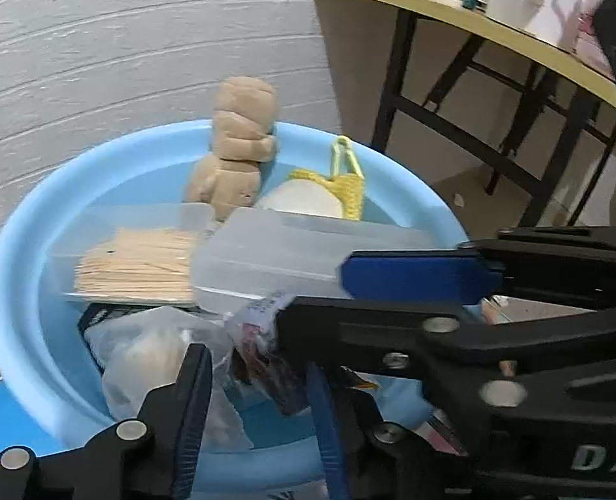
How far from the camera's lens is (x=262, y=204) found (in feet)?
0.811

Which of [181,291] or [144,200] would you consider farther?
[144,200]

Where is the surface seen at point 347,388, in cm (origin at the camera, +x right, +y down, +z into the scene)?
(1.0, 3.5, 9.4)

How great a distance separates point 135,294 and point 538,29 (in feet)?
1.759

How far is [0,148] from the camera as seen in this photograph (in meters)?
0.449

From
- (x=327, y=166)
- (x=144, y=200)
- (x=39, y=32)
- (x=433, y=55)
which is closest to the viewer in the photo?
(x=144, y=200)

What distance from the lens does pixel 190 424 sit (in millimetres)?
82

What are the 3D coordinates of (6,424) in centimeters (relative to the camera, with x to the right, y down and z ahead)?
(-18.0, 10.8, 16.9)

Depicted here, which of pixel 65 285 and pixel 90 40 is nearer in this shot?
pixel 65 285

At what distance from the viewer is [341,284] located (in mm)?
147

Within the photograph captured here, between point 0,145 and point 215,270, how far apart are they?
1.749 feet

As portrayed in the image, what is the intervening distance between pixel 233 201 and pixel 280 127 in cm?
7.2

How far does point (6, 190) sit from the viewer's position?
0.492m

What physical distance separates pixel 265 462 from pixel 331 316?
0.170ft

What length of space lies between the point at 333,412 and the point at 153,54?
61.9 cm

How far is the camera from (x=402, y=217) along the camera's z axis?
24.5 cm

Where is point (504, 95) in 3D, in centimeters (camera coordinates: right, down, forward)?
(73.7, -56.0, 124.3)

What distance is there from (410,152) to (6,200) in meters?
1.072

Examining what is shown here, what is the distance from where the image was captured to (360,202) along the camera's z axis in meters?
0.245

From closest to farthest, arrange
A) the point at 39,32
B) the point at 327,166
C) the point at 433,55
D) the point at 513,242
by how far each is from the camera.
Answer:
the point at 513,242 < the point at 327,166 < the point at 39,32 < the point at 433,55

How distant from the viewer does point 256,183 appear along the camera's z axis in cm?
26.5

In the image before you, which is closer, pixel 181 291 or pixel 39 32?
pixel 181 291

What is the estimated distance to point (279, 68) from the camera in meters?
0.699
